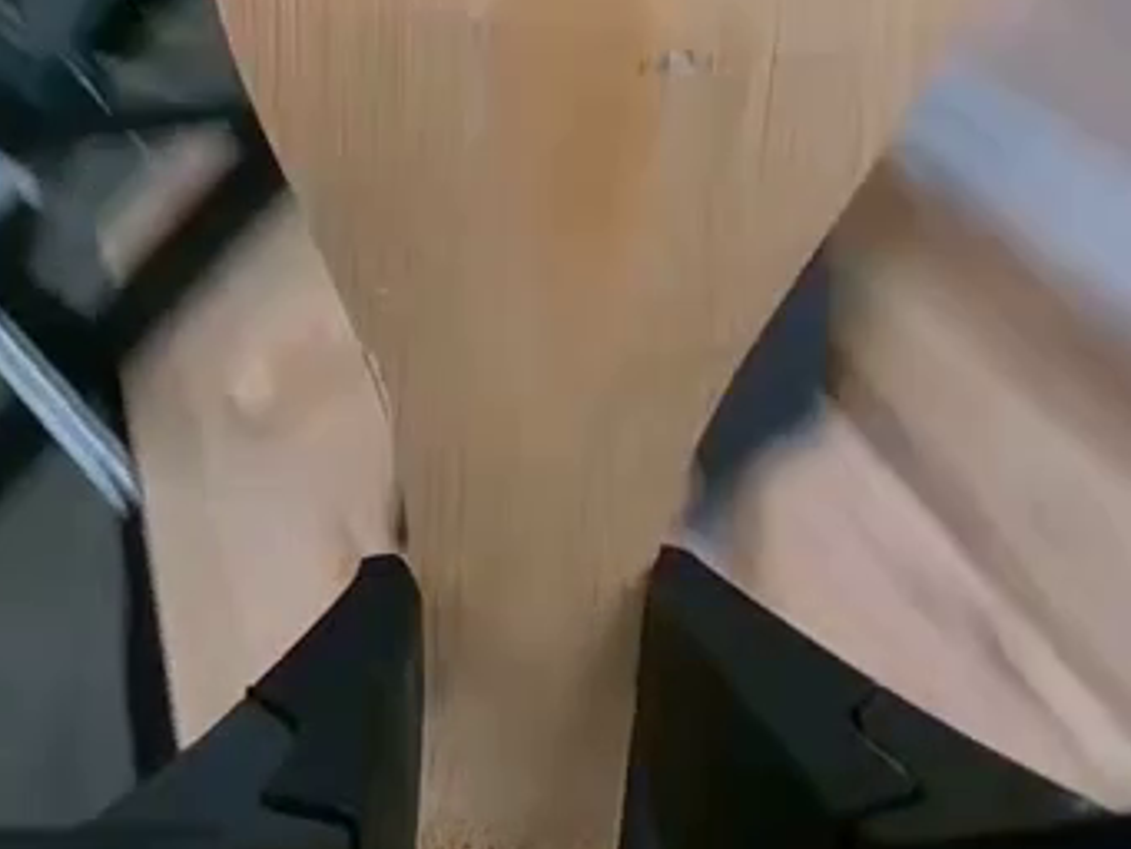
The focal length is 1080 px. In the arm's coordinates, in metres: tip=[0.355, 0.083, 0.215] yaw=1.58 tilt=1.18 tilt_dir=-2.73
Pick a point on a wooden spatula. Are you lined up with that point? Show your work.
Wooden spatula: pixel (582, 177)
Spot straight below the gripper: (538, 591)
Error right in the image ≈ 0.027 m
Error up in the image ≈ 0.019 m
Image right, in the arm's axes = (cos(yaw), sin(yaw)) = (cos(1.58), sin(1.58)) = (-0.009, 1.000)
Image up, in the arm's axes = (-sin(yaw), cos(yaw)) = (-1.000, -0.009)
Move = error right · image right + error up · image up = 0.027 · (-0.009, 1.000) + 0.019 · (-1.000, -0.009) = (-0.019, 0.027) m
New position = tip + move = (0.355, 0.083) + (-0.019, 0.027) = (0.336, 0.110) m
Length of the move = √((-0.019)² + 0.027²) = 0.033 m
Lined up (within 0.02 m)? 0.033 ≥ 0.02, so no
